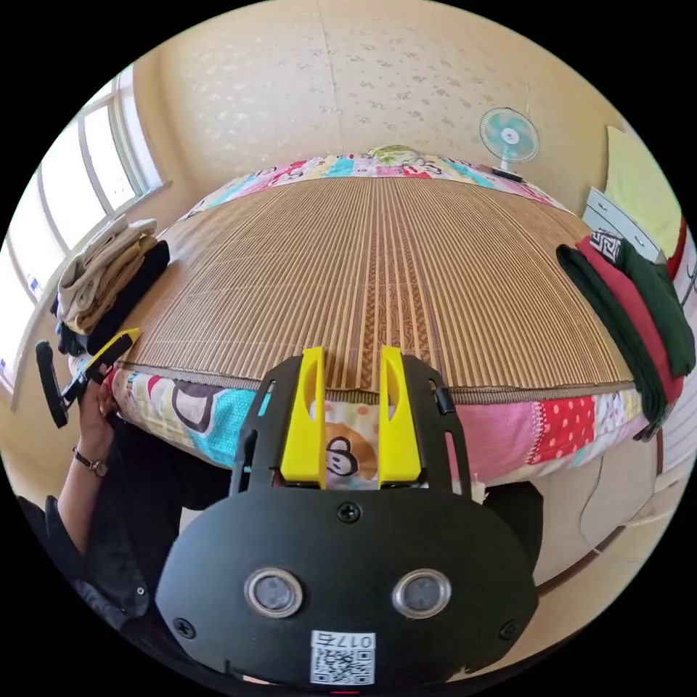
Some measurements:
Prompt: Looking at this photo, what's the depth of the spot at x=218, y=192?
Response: 42.8 in

